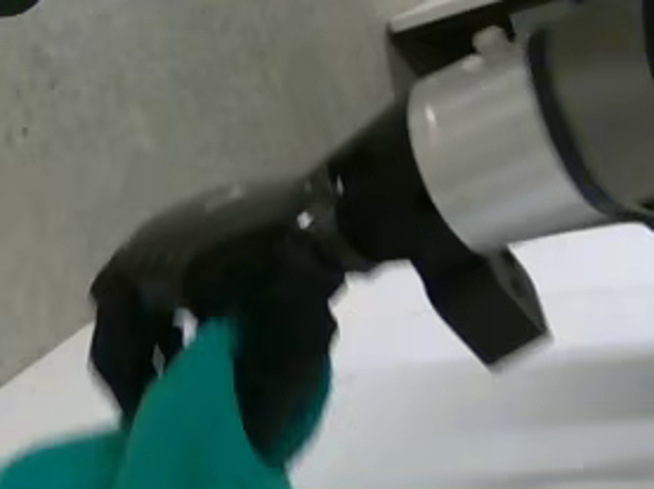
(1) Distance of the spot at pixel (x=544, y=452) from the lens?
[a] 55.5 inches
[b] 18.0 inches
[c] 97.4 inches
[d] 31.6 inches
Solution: [b] 18.0 inches
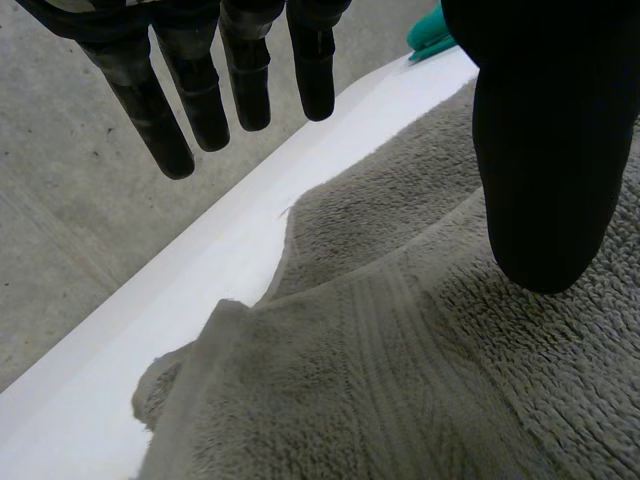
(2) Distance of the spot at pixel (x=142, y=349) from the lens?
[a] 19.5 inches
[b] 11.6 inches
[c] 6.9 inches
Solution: [b] 11.6 inches
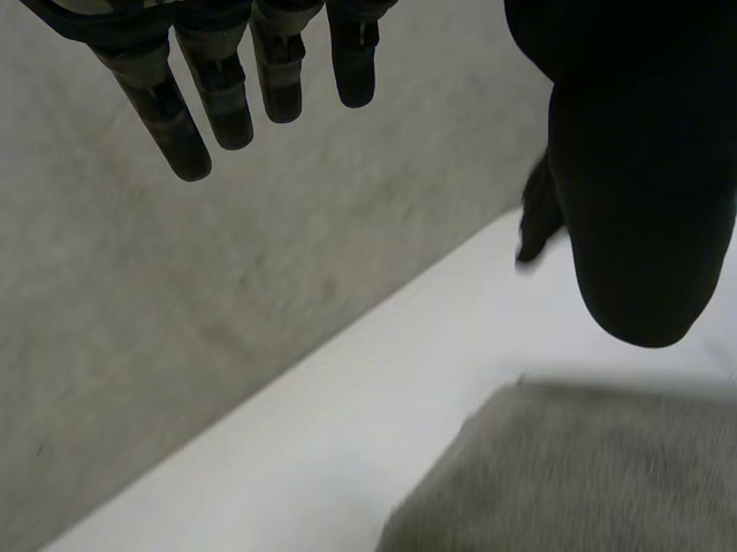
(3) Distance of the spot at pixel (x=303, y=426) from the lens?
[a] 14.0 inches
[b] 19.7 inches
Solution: [b] 19.7 inches
